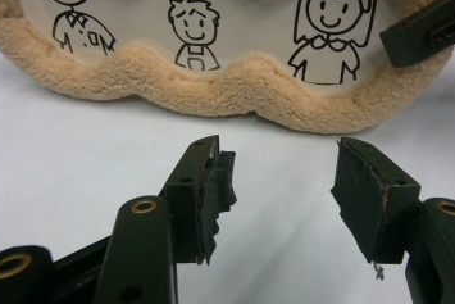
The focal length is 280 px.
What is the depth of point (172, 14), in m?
0.178
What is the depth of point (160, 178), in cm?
17.3
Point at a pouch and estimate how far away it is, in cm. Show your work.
Pixel: (239, 92)
Opposite edges: (18, 65), (444, 65)
Apparent size = 444 - 18 = 426 px
True size ≈ 28.1 cm
Distance from the camera = focal length · true size / apparent size = 280 · 28.1 / 426 = 18.5 cm
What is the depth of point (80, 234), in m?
0.151
